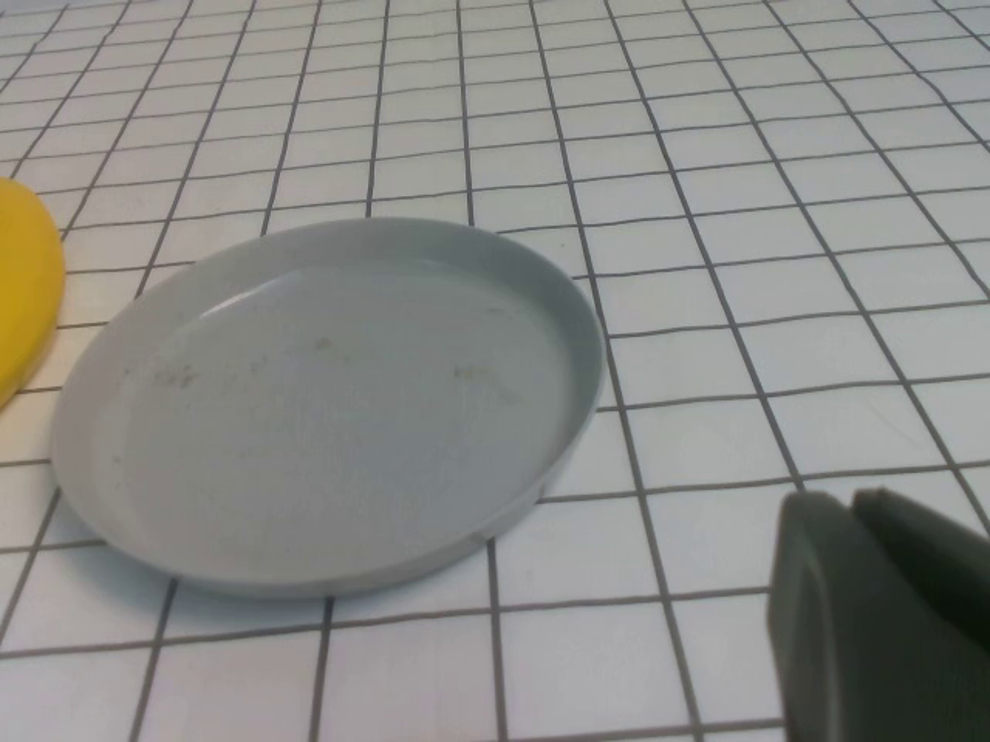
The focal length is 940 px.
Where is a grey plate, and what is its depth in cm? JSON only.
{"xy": [327, 402], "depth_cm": 33.6}
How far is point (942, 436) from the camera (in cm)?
29.9
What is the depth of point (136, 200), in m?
0.467
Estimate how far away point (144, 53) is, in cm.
61.6
